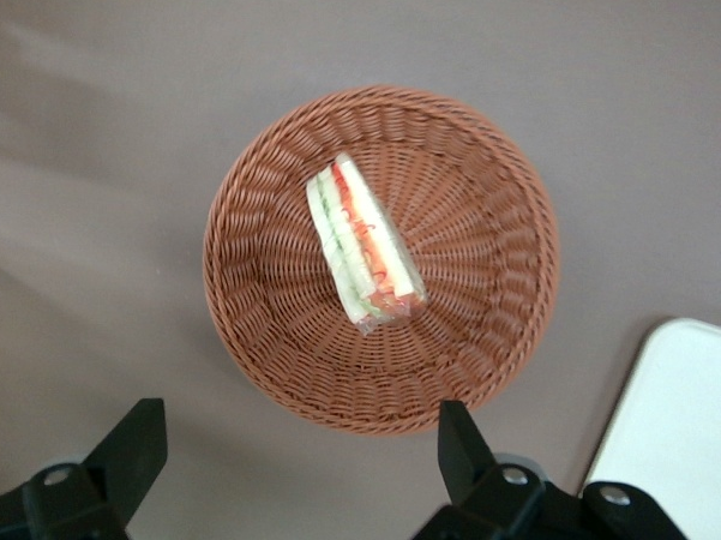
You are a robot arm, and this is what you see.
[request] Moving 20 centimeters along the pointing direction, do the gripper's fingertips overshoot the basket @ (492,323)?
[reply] No
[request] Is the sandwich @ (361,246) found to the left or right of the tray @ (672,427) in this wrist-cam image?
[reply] Left
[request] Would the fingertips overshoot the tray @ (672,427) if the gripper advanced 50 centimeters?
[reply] Yes
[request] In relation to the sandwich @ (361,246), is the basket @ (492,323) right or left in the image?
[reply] Right
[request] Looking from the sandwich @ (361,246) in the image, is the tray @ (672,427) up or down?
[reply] Down
